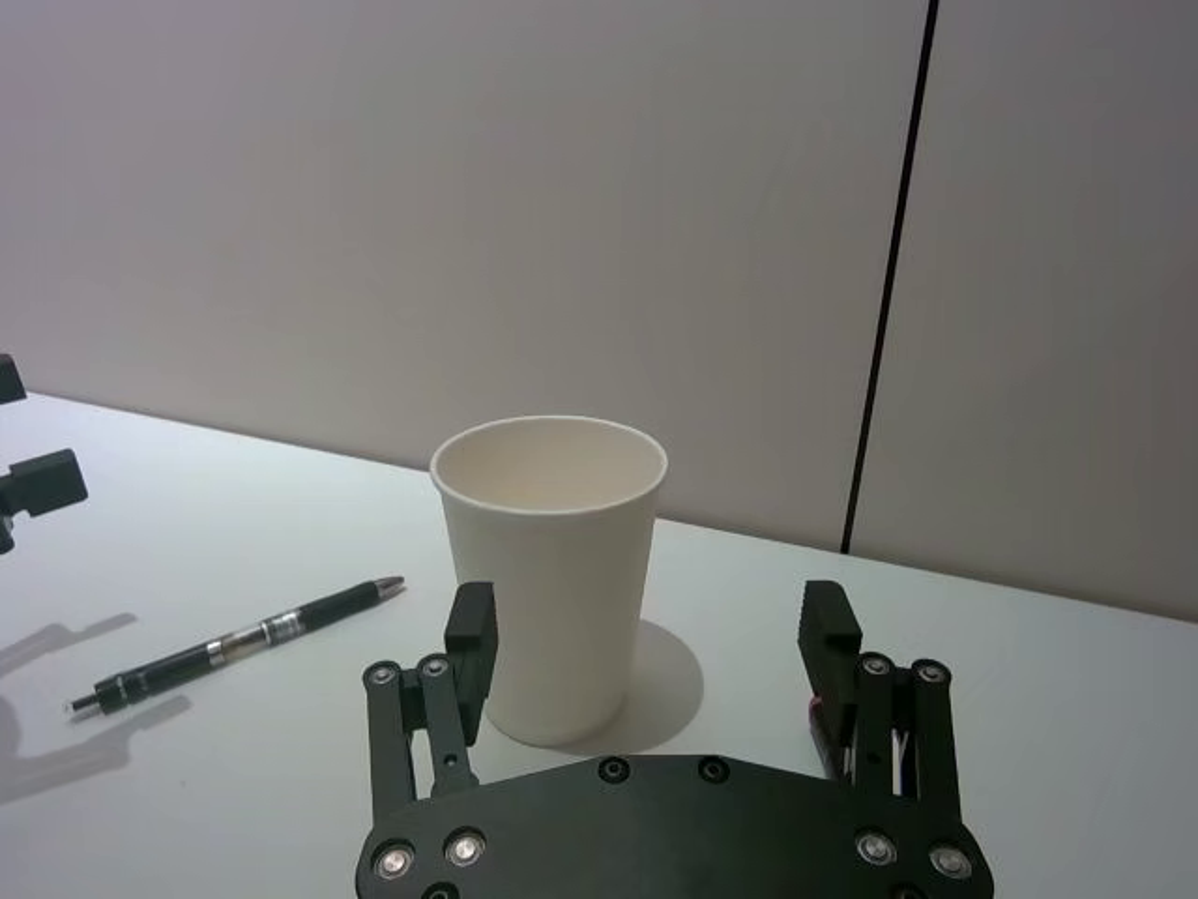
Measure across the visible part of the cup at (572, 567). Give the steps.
True size ≈ 12.8 cm
Edge pixels: (537, 415), (608, 720)
Size in pixels = √((608 − 537)² + (720 − 415)²) = 313 px
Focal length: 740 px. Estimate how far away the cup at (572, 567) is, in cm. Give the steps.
Depth = focal length × true size / size in pixels = 740 × 12.8 / 313 = 30.3 cm
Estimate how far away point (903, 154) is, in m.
0.346
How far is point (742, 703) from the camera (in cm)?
31.8
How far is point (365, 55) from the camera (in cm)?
42.3
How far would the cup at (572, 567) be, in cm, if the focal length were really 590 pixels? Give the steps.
Depth = focal length × true size / size in pixels = 590 × 12.8 / 313 = 24.1 cm
